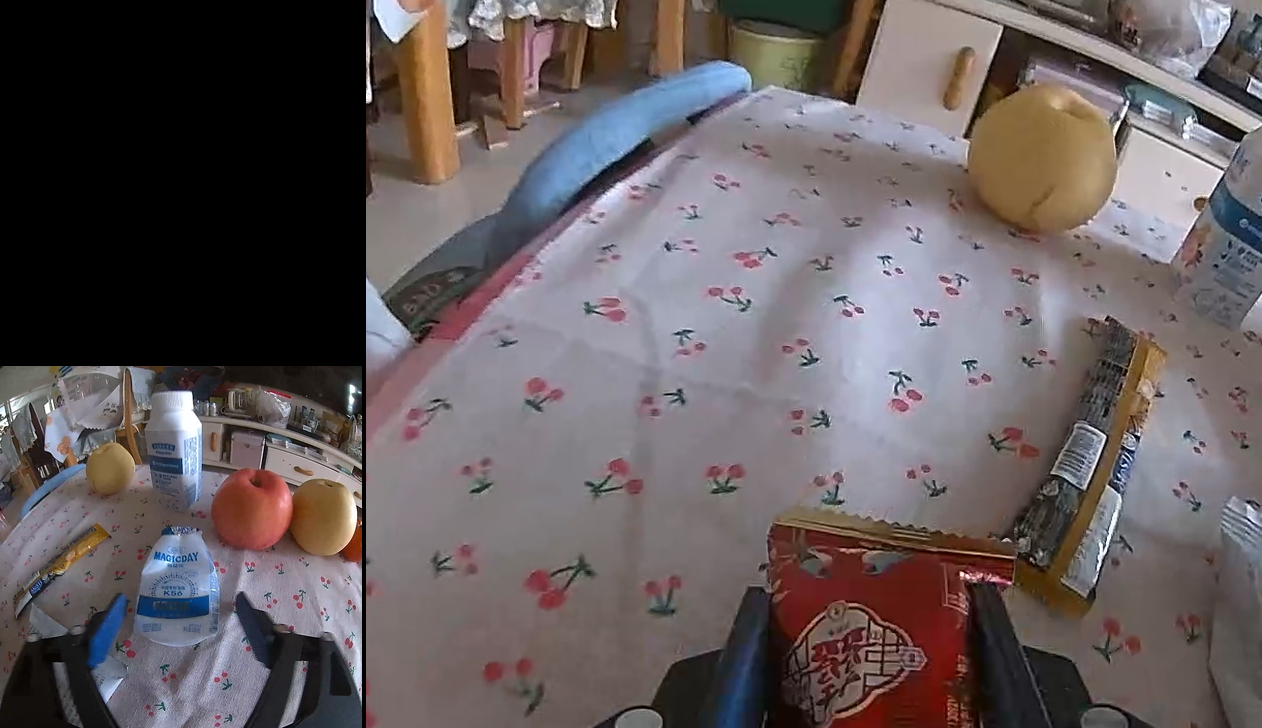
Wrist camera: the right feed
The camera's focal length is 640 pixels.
Give me the depth of the red snack wrapper at (882,670). Answer in a sentence.
The distance from the camera to the red snack wrapper at (882,670) is 9.2 cm.
whether the surface at (591,488) is farther from the viewer than the surface at (933,247)
Write 1 for yes and 0 for no.
0
Now find how far the surface at (1183,450) is from the red snack wrapper at (882,670). Answer in a sentence.
The distance of the red snack wrapper at (882,670) from the surface at (1183,450) is about 18.7 cm.
